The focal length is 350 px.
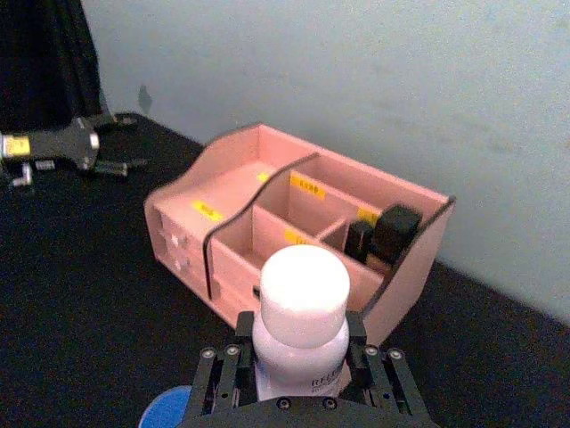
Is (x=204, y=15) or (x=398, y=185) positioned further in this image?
(x=204, y=15)

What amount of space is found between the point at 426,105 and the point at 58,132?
1.449ft

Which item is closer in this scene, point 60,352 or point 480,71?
point 60,352

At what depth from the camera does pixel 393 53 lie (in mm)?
415

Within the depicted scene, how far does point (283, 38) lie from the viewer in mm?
512

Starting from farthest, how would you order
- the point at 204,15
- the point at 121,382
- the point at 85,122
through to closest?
the point at 204,15 → the point at 85,122 → the point at 121,382

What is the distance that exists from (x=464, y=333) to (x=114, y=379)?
1.169ft

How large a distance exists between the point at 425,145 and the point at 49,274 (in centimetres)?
48.7

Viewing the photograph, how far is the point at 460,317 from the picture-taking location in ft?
1.288

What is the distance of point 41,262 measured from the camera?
43.7 centimetres

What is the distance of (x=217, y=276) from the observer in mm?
368

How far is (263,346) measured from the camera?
13.4cm

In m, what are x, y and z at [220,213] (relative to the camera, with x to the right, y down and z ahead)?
(-0.071, -0.001, 0.399)

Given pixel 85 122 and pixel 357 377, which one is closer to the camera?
pixel 357 377

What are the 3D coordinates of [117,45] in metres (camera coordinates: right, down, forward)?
(-0.403, -0.409, 0.845)

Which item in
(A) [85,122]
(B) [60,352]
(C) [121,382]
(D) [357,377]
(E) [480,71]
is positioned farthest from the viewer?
(A) [85,122]

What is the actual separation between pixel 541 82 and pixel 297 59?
0.306 meters

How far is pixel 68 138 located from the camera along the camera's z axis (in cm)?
41.6

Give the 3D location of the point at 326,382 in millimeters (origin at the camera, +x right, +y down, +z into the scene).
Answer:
(17, 67, 140)

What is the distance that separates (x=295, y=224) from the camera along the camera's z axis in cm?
43.1

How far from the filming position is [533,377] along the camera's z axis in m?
0.337

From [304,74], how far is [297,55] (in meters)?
0.028

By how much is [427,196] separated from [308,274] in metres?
0.267
